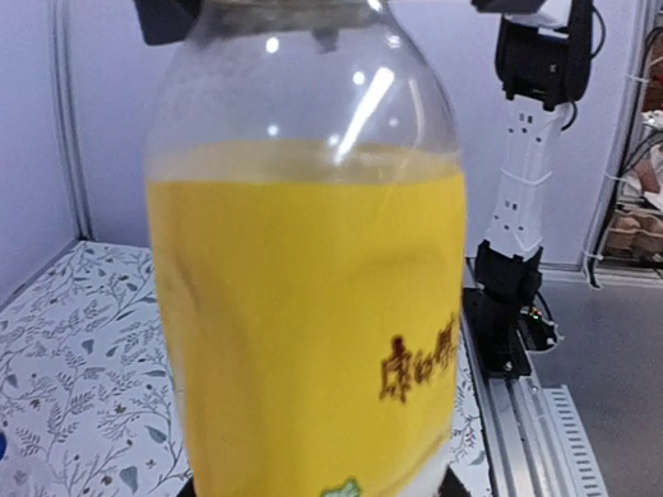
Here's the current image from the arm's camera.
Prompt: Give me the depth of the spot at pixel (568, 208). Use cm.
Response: 71.8

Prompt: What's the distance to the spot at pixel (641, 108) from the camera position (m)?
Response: 0.595

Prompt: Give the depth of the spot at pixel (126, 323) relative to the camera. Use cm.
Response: 56.7

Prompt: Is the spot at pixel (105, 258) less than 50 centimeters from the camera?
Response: No.

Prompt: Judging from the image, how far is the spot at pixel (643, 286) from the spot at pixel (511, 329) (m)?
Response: 0.416

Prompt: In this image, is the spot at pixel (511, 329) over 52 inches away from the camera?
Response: No.

